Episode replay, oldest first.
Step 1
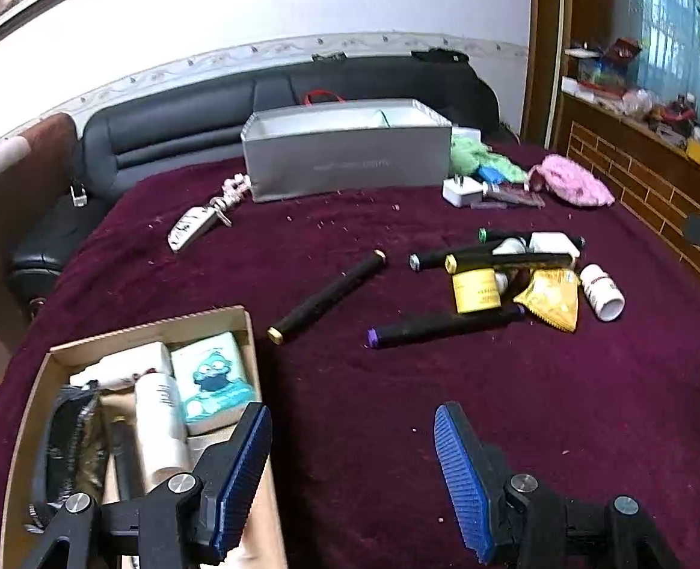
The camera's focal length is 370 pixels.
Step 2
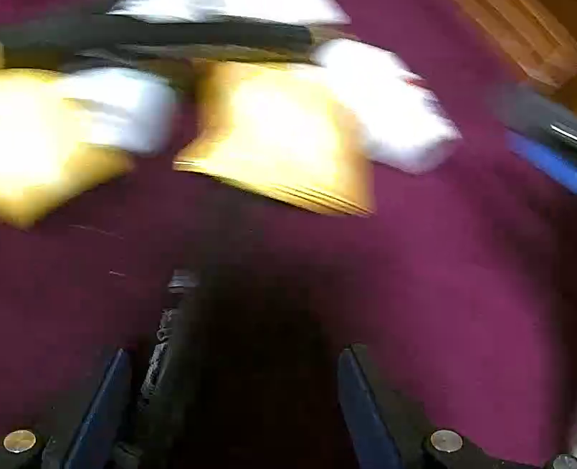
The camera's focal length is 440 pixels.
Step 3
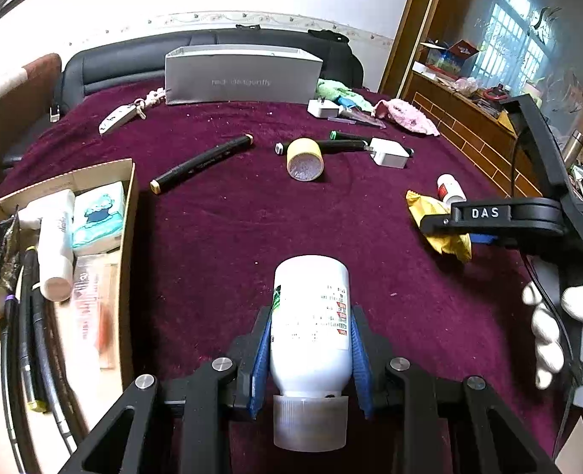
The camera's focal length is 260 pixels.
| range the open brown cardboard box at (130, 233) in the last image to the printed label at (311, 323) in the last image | 17.1 centimetres |
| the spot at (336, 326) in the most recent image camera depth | 9.2 centimetres |
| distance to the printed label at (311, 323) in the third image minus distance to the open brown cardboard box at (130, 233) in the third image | -9.4 centimetres |
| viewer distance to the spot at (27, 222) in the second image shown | 12.6 centimetres |
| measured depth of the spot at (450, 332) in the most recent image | 18.2 centimetres |
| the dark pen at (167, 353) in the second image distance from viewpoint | 12.9 centimetres |
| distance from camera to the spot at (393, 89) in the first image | 138.5 centimetres |
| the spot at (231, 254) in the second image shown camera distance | 15.6 centimetres |
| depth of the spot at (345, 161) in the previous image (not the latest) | 17.5 centimetres |
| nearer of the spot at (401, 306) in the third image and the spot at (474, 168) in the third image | the spot at (401, 306) in the third image |
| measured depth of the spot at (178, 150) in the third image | 30.4 centimetres |
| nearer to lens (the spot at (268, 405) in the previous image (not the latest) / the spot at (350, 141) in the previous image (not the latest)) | the spot at (268, 405) in the previous image (not the latest) |
